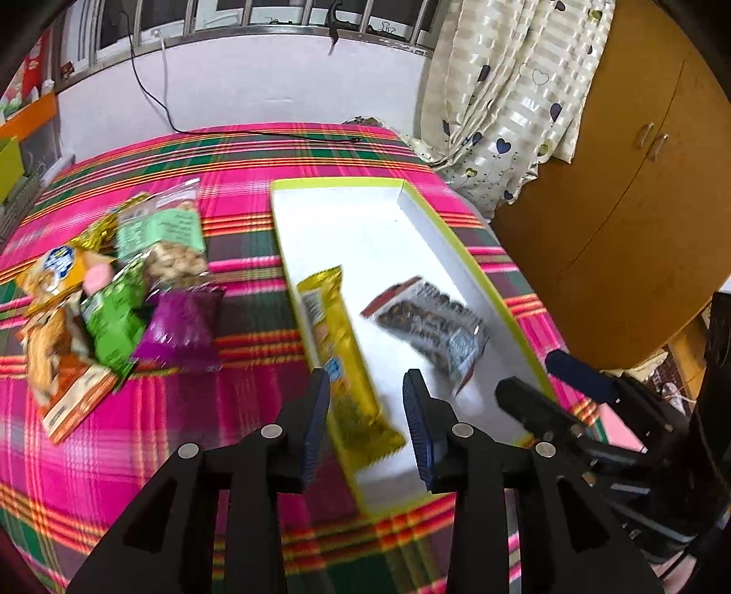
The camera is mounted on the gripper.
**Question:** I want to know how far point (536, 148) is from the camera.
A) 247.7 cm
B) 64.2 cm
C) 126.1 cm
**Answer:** B) 64.2 cm

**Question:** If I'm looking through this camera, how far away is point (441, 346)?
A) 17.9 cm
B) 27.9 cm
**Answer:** A) 17.9 cm

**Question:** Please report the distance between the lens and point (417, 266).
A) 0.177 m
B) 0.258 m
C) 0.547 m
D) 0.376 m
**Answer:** B) 0.258 m

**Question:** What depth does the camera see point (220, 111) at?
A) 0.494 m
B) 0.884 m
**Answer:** A) 0.494 m

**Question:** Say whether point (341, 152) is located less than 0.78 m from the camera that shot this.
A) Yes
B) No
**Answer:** A) Yes

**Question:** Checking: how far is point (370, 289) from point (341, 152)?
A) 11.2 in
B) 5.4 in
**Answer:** A) 11.2 in

